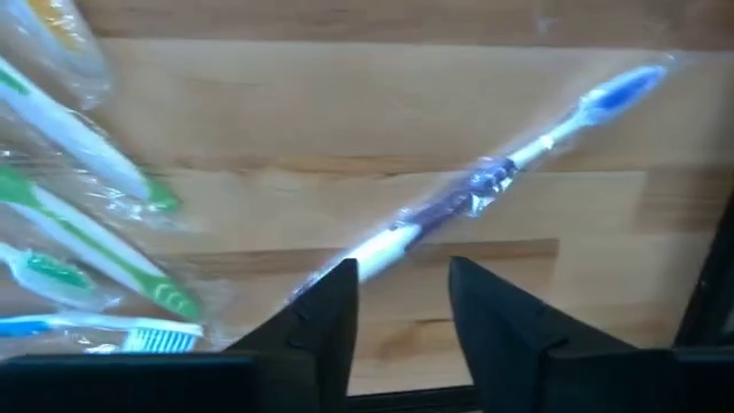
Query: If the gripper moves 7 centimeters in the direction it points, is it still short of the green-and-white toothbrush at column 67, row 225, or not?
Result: no
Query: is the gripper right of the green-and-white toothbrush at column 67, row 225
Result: yes
